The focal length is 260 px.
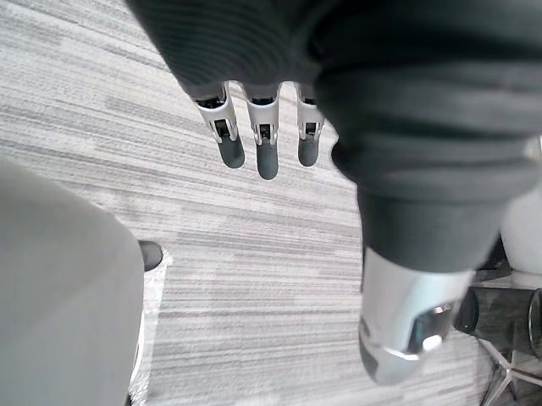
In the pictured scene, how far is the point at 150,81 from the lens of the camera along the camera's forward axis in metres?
0.552

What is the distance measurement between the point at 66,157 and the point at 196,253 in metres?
0.298

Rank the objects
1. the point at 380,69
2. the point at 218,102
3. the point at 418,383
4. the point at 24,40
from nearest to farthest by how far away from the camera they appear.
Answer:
the point at 380,69, the point at 218,102, the point at 24,40, the point at 418,383

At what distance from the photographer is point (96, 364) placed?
0.561 feet

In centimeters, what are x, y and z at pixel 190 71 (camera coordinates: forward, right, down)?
(7.1, -2.4, -3.9)

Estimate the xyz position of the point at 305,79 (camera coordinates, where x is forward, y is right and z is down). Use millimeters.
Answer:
(62, 7, -32)

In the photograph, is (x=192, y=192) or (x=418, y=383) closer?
(x=192, y=192)

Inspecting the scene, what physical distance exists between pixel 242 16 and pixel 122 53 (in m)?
0.648

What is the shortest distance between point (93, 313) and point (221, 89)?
0.572 ft

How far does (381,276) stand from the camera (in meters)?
0.058

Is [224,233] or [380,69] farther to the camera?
[224,233]

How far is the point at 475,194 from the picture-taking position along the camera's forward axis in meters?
0.043

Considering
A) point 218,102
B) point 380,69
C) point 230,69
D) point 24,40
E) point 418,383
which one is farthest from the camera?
point 418,383

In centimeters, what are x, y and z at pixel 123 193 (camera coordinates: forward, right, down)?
(50.2, -30.5, -3.4)

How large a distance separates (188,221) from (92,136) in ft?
0.789

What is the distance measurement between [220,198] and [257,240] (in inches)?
5.27

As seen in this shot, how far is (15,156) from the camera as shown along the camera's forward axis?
43.5 centimetres

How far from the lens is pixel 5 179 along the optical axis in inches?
5.95

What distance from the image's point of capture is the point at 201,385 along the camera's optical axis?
1.731ft

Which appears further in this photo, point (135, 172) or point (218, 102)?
point (135, 172)

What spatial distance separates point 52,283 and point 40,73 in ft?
1.758

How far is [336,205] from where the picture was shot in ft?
2.453

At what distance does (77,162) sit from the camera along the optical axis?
47.6 centimetres
